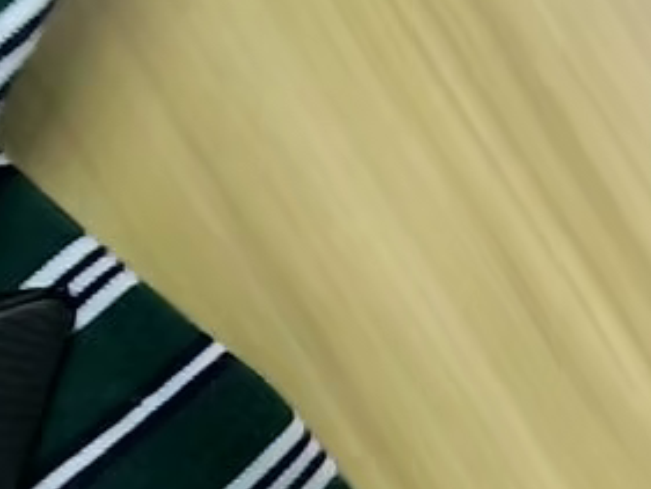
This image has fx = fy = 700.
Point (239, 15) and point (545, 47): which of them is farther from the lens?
point (545, 47)
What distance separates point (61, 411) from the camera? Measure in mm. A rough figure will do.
98
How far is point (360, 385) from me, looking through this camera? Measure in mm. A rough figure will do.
122
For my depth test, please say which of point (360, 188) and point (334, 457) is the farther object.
point (360, 188)
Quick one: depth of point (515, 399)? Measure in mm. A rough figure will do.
137
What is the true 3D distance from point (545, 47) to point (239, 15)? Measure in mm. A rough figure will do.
87
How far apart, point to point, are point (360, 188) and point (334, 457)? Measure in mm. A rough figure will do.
51
